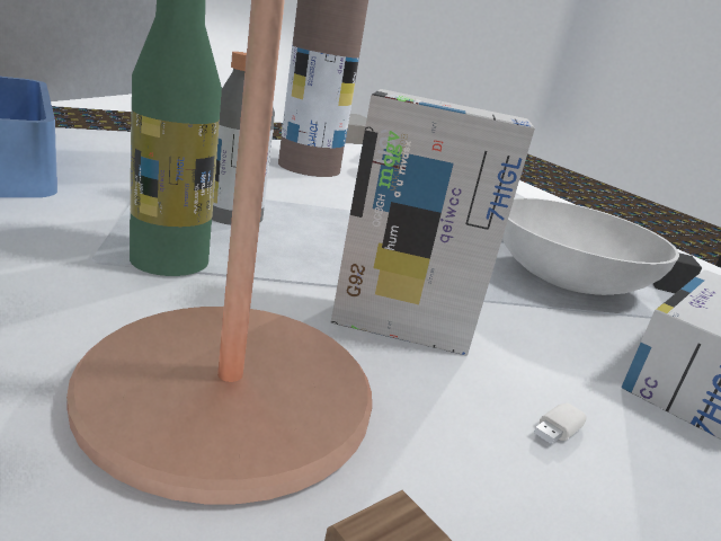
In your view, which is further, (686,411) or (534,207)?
(534,207)

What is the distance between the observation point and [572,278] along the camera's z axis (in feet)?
1.655

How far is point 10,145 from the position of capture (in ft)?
1.636

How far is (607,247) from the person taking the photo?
615 millimetres

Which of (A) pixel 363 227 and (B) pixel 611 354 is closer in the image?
(A) pixel 363 227

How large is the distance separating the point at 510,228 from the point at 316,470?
339mm

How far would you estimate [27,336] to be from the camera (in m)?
0.334

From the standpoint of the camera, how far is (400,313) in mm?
398

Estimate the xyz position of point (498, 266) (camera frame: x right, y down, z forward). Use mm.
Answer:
(138, -4, 570)

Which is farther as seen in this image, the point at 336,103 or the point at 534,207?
the point at 336,103

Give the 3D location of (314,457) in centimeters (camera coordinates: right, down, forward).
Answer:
(-2.1, 8.7, 26.6)

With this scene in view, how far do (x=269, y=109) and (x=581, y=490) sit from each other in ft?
0.809

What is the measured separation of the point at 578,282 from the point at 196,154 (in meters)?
0.339

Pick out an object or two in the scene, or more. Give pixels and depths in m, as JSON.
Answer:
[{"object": "plug", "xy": [560, 423], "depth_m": 0.332}, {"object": "bowl", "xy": [588, 238], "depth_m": 0.628}, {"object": "box", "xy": [427, 218], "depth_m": 0.369}]

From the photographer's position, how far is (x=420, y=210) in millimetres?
368

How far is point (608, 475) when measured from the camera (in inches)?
12.30

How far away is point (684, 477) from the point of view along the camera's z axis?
1.057 ft

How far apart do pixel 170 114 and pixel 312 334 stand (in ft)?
0.571
